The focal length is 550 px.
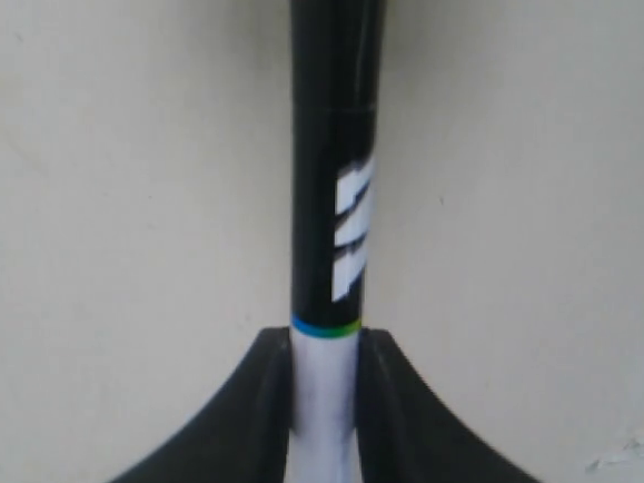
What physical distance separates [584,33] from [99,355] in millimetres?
166

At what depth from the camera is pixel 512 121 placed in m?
0.14

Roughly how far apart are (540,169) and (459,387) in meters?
0.09

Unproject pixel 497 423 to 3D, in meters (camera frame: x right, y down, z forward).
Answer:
(0.065, 0.067, 0.205)

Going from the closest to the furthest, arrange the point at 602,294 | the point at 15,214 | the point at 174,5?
the point at 174,5 < the point at 15,214 < the point at 602,294

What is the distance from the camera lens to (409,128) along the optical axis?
140mm

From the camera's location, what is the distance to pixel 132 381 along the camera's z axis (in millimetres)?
186

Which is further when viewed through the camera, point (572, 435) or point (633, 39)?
point (572, 435)

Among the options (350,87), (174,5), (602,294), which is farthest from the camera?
(602,294)

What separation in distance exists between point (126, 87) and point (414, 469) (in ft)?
0.35

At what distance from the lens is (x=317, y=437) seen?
111mm

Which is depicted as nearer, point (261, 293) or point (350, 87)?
point (350, 87)

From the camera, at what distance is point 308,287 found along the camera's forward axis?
0.10 m

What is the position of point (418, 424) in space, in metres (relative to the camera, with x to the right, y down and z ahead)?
(0.014, 0.027, 0.081)

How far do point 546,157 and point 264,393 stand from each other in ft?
0.33

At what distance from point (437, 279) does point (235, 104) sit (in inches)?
3.15

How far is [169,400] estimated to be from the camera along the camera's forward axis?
0.19 m

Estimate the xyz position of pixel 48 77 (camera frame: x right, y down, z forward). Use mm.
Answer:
(-65, -39, 130)

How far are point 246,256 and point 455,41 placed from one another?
81mm

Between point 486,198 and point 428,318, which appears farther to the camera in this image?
point 428,318

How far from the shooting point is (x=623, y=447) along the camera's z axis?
0.22m

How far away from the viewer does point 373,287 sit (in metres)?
0.17

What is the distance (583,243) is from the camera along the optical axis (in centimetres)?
16.2
